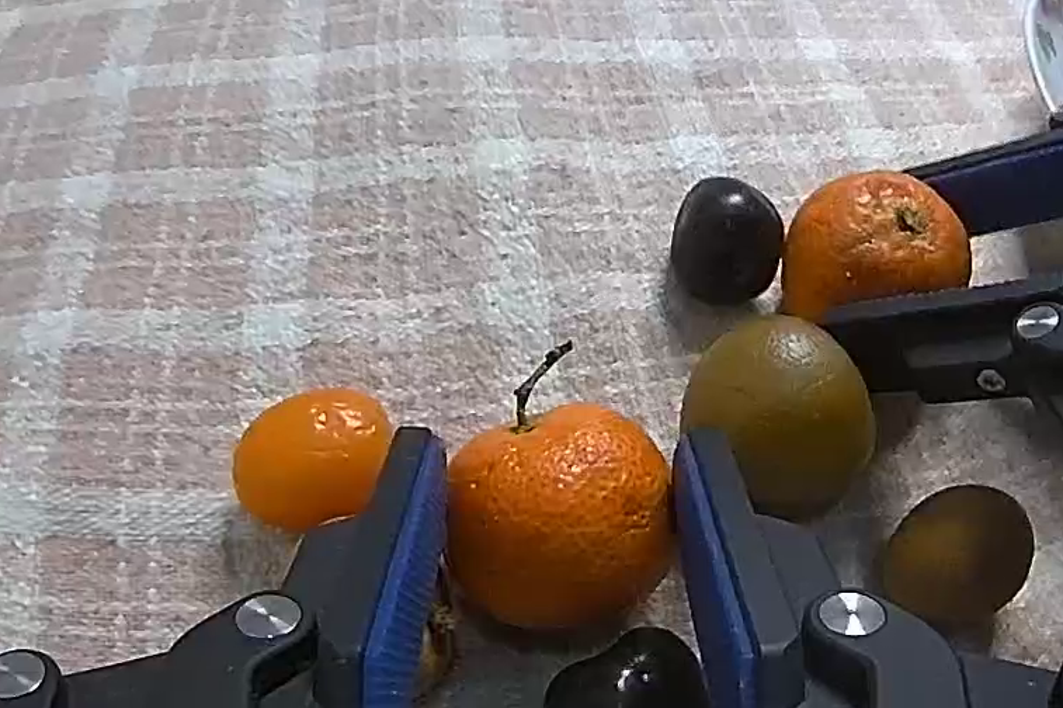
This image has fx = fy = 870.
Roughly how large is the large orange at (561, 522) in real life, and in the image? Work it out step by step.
Physical size ≈ 3.3 cm
Opposite edges: (481, 433), (634, 602)
Apparent size = √((634 − 481)² + (602 − 433)²) = 228 px
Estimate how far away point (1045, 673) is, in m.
0.070
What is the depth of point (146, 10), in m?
0.221
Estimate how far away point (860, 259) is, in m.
0.153
